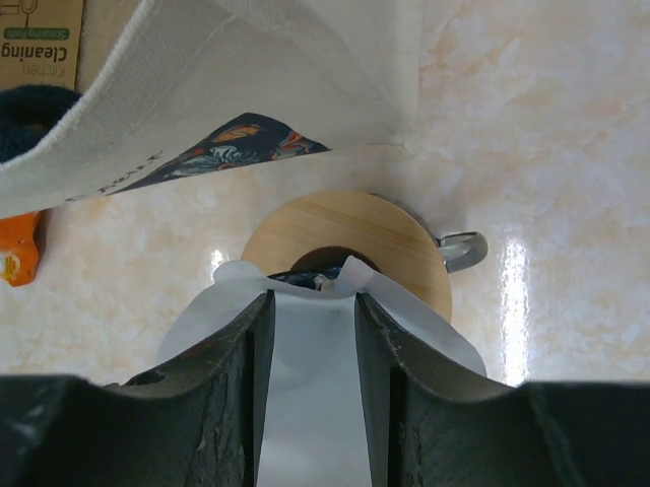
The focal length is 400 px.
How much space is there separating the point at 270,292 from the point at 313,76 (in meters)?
0.076

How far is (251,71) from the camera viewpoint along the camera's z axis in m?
0.112

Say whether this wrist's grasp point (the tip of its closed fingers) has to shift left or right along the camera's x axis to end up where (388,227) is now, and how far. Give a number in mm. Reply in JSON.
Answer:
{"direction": "right", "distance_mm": 36}

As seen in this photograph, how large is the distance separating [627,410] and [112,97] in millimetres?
92

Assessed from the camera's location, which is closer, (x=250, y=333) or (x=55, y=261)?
(x=250, y=333)

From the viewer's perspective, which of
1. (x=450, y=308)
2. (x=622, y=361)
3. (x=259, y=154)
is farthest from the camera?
(x=622, y=361)

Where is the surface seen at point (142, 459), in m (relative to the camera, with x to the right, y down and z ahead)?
(-0.021, 0.024, 0.045)

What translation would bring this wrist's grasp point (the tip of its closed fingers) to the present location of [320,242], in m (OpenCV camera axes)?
(0.001, -0.022, 0.064)

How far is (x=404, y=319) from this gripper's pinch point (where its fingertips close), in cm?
3.4

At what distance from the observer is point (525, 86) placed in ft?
0.898

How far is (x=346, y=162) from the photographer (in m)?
0.312

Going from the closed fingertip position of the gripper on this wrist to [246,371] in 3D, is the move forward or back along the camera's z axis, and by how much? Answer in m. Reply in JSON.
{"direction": "back", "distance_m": 0.063}

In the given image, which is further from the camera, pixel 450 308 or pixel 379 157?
pixel 379 157

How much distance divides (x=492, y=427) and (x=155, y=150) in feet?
0.484

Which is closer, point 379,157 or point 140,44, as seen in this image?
point 140,44

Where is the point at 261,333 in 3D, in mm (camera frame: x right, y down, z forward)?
(-18, 24, 111)

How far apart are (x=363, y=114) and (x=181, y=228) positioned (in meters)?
0.222

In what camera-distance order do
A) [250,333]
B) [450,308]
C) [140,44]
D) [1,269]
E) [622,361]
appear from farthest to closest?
[1,269], [622,361], [450,308], [250,333], [140,44]

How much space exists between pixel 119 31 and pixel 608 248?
13.69 inches

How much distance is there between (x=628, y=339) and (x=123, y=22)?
0.390 meters

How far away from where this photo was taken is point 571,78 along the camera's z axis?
266 millimetres

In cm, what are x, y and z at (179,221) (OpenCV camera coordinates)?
(-13.1, -2.3, 35.9)

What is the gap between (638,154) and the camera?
260 millimetres

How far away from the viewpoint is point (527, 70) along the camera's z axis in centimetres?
27.2

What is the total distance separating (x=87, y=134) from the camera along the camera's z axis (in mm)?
86

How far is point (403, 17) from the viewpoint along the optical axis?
0.277 m

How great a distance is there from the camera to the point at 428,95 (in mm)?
291
